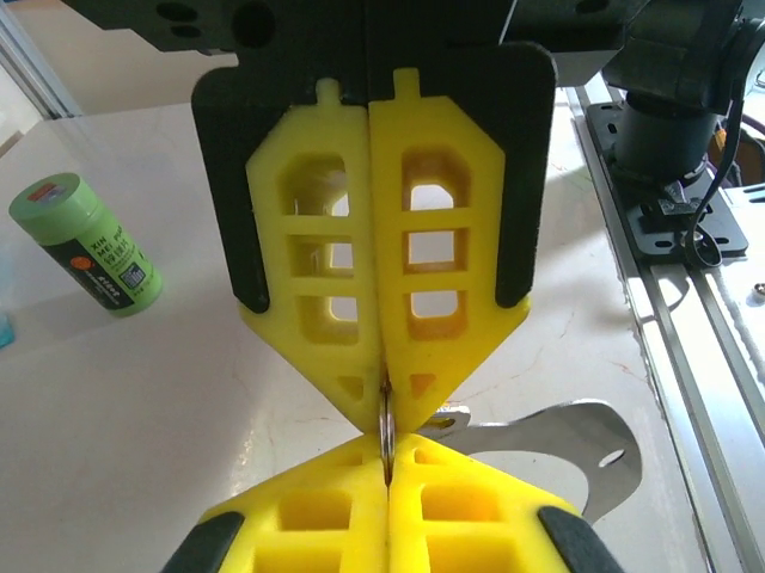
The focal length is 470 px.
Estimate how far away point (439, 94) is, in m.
0.065
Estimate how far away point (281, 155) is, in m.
0.070
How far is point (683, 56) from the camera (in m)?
0.271
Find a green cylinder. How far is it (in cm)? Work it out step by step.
Location: (84, 245)
Endpoints: (64, 269), (115, 218)
Size in the image = √((115 − 64)² + (269 − 218)²) = 72 px
Actual size ≈ 5.0 cm
Distance from the camera = focal length × actual size / size in the image = 470 × 5.0 / 72 = 32.6 cm
